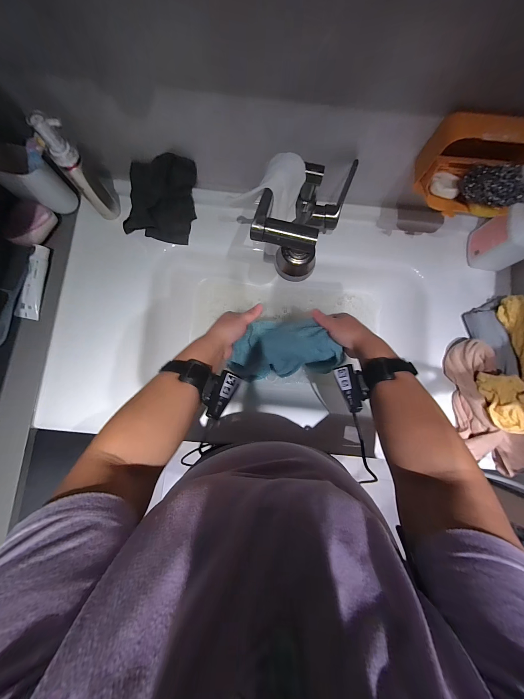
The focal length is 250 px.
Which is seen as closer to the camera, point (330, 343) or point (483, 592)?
point (483, 592)

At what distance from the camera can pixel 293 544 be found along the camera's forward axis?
189 millimetres

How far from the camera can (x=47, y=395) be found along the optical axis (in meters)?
0.47

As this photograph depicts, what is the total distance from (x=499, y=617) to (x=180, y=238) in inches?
24.08

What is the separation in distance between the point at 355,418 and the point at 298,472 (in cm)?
12.8

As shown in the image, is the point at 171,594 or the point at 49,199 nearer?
the point at 171,594

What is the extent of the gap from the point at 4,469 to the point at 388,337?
2.607 ft

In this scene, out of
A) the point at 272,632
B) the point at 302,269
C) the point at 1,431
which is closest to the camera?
the point at 272,632

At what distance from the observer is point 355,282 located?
1.946ft

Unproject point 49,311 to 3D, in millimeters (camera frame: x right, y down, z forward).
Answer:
(-409, -73, 479)

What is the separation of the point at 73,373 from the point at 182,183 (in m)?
0.42

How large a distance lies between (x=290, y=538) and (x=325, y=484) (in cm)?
8.0

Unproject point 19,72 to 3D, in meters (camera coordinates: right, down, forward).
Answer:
(-0.347, -0.395, 0.356)

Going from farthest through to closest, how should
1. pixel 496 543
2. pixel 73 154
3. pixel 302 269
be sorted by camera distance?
pixel 73 154 → pixel 302 269 → pixel 496 543

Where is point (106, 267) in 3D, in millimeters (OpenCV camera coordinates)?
(-312, -164, 501)

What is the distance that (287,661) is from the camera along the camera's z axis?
0.14 meters

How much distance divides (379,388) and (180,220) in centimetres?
48.2

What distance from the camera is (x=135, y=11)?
1.126ft

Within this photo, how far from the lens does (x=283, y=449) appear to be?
34.6 centimetres

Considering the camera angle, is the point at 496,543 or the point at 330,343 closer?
the point at 496,543

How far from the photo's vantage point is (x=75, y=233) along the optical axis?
49.8 cm

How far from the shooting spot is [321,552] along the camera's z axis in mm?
187

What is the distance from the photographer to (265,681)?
131 mm
